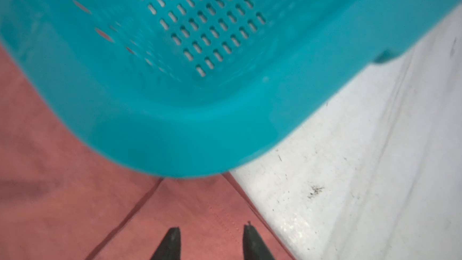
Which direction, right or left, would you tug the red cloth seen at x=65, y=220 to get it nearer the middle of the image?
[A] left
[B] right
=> [B]
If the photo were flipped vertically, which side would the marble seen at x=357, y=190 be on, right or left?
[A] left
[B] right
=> [B]
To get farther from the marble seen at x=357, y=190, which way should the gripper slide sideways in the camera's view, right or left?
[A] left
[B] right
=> [A]
